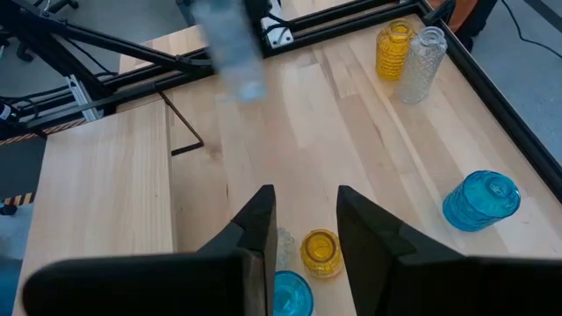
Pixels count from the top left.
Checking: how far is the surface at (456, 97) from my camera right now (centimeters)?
Roughly 51.6 cm.
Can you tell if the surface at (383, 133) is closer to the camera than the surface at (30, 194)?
Yes.
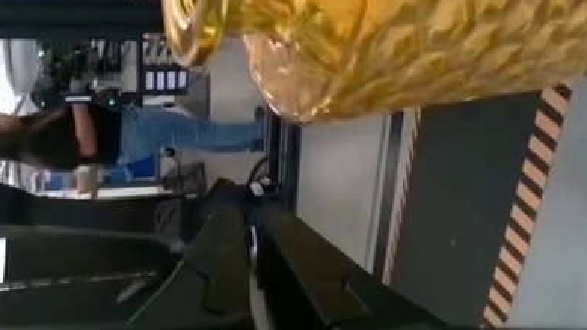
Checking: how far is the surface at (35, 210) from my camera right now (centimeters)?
Roughly 51.5 cm.
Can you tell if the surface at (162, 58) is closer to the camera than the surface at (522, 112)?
No.
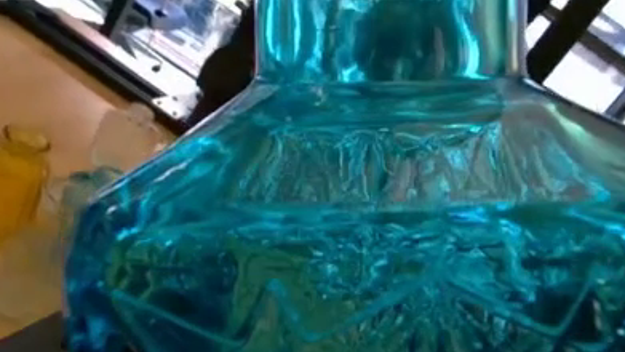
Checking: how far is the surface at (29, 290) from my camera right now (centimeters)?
Roughly 44.3 cm.
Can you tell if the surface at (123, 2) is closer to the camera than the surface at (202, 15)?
Yes.
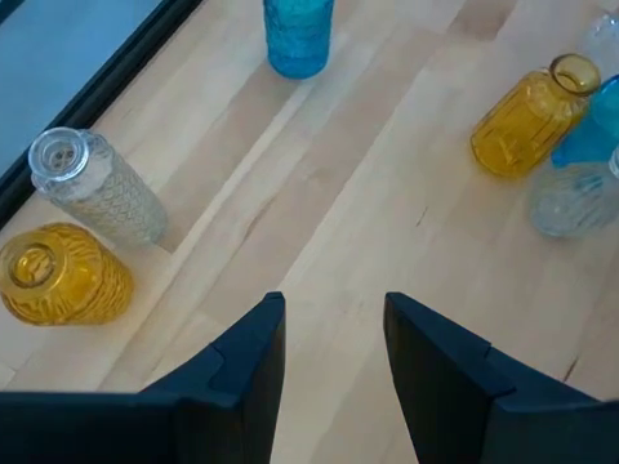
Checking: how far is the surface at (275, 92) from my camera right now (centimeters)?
Roughly 41.5 cm.
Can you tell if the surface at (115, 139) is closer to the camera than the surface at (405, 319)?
No.
